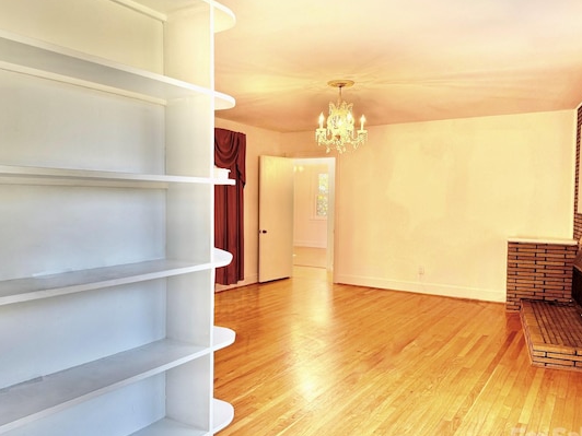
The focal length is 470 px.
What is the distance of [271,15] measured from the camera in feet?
9.49

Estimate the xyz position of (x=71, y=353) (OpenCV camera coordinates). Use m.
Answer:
(-0.80, 0.49, 1.68)

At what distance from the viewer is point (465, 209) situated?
6433 millimetres

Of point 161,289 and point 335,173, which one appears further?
point 335,173

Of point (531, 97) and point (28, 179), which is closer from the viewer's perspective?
point (28, 179)

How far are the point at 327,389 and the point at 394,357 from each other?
0.92 meters

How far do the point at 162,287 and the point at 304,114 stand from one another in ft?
14.3

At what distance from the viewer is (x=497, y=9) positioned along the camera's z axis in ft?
9.19

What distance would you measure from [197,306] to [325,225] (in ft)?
32.7

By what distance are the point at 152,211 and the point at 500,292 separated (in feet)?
18.0

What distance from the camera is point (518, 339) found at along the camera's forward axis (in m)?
4.61

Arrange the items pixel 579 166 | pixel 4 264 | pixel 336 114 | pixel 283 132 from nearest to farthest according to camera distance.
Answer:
1. pixel 4 264
2. pixel 336 114
3. pixel 579 166
4. pixel 283 132

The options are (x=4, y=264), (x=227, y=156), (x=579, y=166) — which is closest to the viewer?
(x=4, y=264)

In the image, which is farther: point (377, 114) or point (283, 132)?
point (283, 132)

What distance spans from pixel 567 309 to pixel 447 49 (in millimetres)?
3289

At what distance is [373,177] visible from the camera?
708 cm

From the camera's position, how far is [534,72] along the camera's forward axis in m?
4.15

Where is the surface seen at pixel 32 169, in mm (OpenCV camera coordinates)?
(-705, -131, 1264)

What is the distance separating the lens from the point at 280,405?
302 centimetres

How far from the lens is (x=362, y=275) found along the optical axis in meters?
7.25

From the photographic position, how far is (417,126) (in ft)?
22.0

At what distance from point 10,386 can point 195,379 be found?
0.71 metres

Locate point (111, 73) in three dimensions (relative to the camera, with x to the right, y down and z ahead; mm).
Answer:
(-590, -473, 1537)
